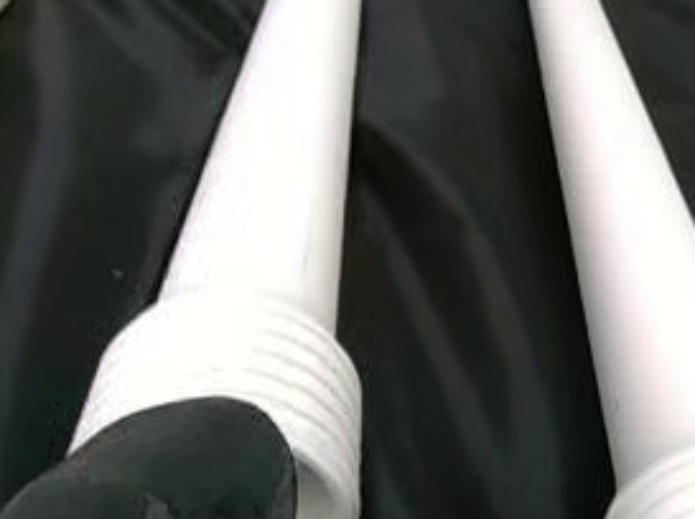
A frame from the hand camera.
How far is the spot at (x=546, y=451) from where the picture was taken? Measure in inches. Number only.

8.5

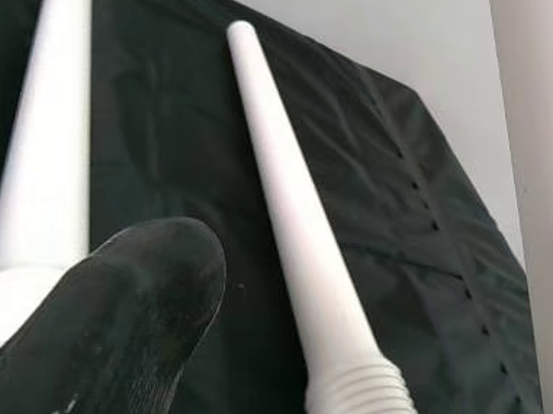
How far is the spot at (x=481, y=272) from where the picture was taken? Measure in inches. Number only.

18.2

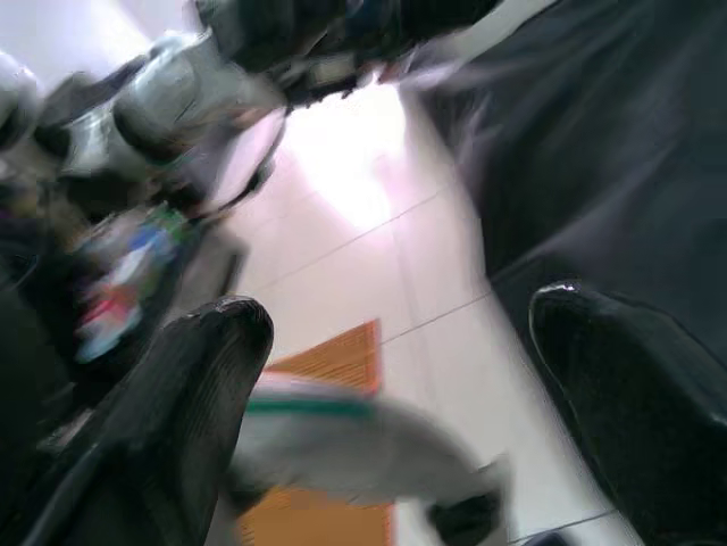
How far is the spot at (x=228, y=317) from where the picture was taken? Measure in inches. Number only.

3.3

